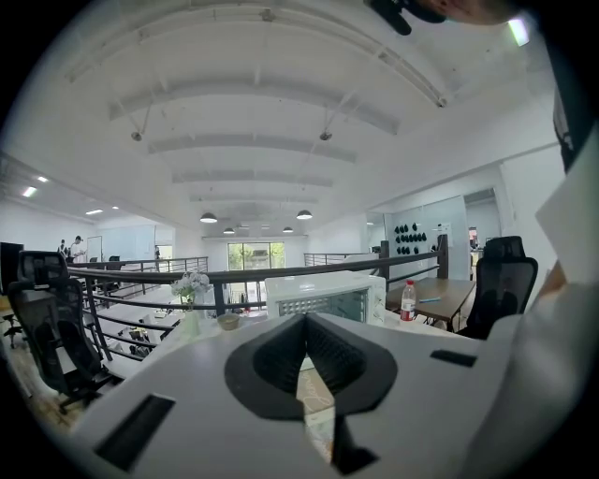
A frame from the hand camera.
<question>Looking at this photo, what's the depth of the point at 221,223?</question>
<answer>18.4 feet</answer>
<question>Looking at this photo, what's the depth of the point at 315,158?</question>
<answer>10.8 feet</answer>
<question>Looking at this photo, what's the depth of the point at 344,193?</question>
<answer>13.3 feet</answer>
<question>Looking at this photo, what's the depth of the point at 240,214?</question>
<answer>19.0 feet</answer>
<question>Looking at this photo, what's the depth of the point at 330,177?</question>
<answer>13.6 feet</answer>
